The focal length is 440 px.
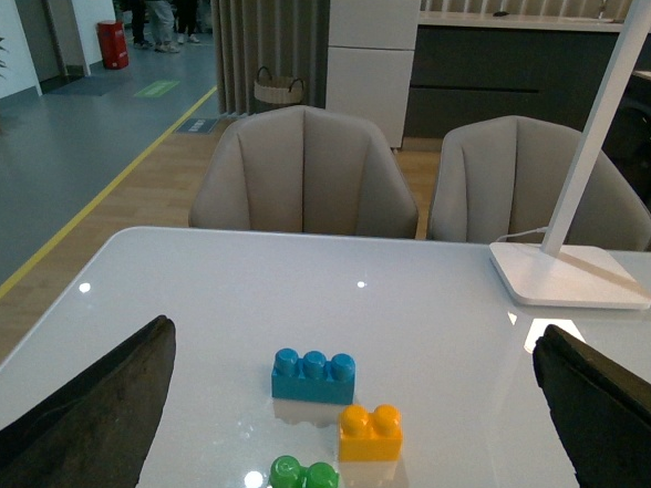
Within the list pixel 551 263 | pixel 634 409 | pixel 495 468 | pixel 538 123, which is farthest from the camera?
pixel 538 123

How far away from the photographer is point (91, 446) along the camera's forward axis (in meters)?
0.068

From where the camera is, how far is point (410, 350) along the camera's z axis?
60.7 cm

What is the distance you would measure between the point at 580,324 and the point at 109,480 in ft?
2.424

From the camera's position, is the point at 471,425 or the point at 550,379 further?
the point at 471,425

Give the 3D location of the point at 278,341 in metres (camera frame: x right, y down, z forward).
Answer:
(-0.065, 0.134, 0.609)

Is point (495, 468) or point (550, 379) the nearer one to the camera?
point (550, 379)

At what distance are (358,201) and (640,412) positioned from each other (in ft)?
2.952

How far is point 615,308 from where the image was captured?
70.5cm

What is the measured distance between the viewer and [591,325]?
0.676 meters

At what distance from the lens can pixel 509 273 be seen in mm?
751

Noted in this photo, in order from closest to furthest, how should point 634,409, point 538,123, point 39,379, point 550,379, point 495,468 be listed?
point 634,409 < point 550,379 < point 495,468 < point 39,379 < point 538,123

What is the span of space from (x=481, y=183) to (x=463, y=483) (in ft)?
2.129

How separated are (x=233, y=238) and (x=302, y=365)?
0.415 m

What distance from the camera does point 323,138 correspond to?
93.6 cm

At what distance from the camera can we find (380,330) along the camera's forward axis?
64.2cm

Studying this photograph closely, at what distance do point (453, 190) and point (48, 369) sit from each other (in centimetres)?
76.5

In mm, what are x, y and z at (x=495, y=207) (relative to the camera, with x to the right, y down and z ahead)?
(362, -78, 950)

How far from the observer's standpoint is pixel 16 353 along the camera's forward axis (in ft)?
1.873

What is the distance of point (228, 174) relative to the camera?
92.1 cm

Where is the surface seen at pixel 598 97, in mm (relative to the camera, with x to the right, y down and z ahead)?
(413, -221, 673)

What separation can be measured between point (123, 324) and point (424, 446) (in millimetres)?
440

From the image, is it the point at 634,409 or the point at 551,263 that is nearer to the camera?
the point at 634,409
